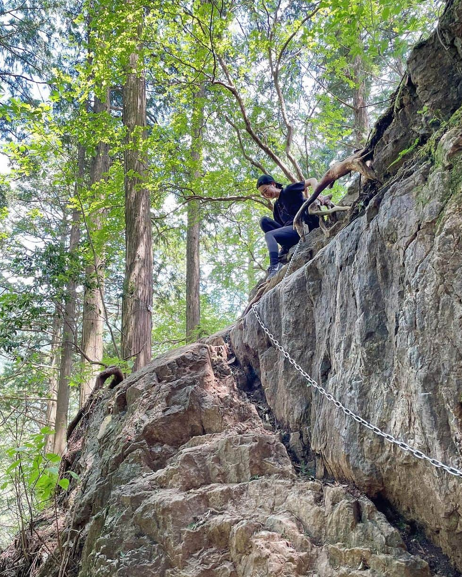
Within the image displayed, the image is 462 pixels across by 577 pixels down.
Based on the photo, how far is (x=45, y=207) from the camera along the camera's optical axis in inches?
650

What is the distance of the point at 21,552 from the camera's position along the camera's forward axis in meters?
4.30

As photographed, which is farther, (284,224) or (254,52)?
(254,52)

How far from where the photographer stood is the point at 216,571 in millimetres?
2763

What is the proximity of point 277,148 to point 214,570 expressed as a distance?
972cm

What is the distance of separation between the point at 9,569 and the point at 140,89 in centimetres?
840

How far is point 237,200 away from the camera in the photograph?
9.47 metres

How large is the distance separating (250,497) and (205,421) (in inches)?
43.0

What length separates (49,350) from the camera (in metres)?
14.7

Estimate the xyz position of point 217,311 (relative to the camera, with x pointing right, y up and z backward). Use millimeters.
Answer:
(-679, -1196, -20667)

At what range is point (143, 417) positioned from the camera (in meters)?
4.28

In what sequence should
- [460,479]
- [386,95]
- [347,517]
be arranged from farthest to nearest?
[386,95] > [347,517] > [460,479]

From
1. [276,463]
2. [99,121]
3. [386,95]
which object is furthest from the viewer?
[386,95]

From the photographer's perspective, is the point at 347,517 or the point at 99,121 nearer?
the point at 347,517

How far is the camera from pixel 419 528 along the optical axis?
95.7 inches

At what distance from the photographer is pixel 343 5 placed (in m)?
5.62

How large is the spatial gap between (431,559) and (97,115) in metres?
8.40

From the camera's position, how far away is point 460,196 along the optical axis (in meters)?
2.47

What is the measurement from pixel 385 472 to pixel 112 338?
5.45 metres

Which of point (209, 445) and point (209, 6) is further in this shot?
point (209, 6)

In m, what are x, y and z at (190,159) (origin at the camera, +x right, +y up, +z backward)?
(-0.86, 2.73, -8.54)

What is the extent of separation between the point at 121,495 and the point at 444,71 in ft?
15.2

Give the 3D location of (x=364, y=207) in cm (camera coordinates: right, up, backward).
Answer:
(130, 78, -390)
